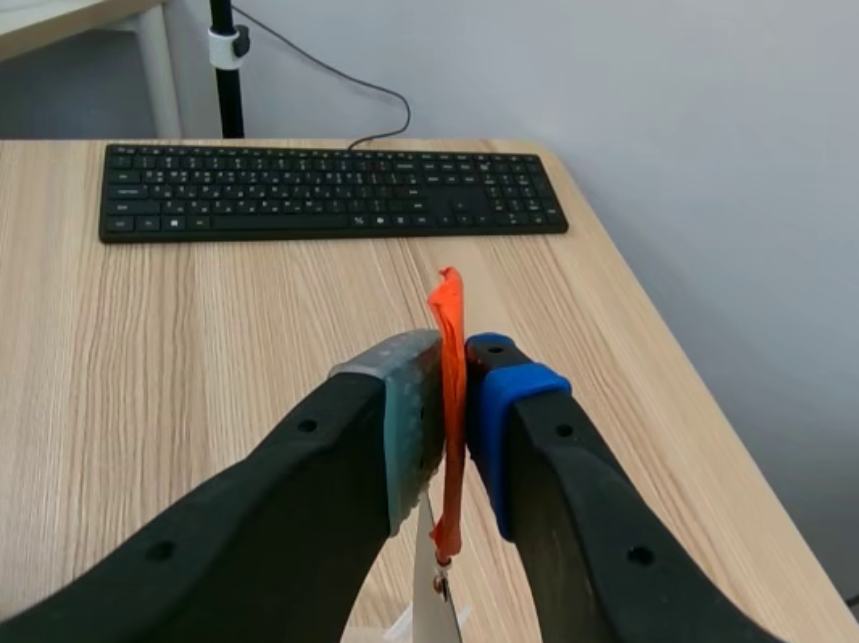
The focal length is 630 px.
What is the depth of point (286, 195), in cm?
56.5
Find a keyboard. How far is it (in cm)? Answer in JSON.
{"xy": [163, 192], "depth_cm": 53.3}
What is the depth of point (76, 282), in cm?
47.1
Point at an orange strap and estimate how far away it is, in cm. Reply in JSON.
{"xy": [453, 356], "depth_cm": 11.7}
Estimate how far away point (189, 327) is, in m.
0.469
